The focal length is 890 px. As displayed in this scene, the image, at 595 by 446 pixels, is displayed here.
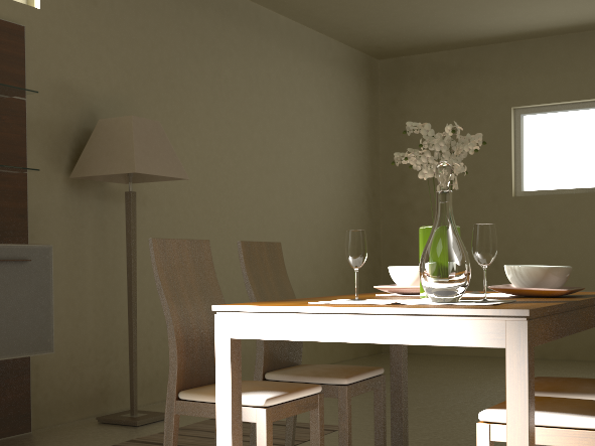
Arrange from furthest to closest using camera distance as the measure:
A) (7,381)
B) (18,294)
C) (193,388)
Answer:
(7,381) → (18,294) → (193,388)

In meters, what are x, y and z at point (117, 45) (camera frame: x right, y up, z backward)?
(-1.14, 1.12, -5.74)

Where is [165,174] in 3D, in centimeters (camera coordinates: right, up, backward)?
(-77, 28, -522)

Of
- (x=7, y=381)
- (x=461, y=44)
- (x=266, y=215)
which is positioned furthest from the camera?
(x=461, y=44)

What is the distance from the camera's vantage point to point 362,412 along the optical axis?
5.45 metres

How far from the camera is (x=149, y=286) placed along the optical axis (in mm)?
5916

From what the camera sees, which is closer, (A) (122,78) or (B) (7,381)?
(B) (7,381)

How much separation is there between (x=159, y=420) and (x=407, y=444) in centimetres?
184

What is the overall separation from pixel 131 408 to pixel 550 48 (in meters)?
5.29

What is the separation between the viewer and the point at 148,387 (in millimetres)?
5858

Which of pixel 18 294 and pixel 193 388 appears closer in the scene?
pixel 193 388

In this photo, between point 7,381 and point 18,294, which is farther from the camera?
point 7,381

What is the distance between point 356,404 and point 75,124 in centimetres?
250

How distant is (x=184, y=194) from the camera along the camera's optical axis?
6291mm

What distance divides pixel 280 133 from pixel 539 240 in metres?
2.70

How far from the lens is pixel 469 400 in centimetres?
588

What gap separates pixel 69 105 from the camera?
17.6ft

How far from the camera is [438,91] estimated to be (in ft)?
29.2

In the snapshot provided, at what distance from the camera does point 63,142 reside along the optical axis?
17.4 ft

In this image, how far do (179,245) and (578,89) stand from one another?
587cm

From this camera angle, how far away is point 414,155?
9.97 feet

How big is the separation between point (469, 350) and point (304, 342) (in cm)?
187

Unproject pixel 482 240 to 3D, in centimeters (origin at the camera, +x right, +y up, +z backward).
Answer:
(54, -5, -262)
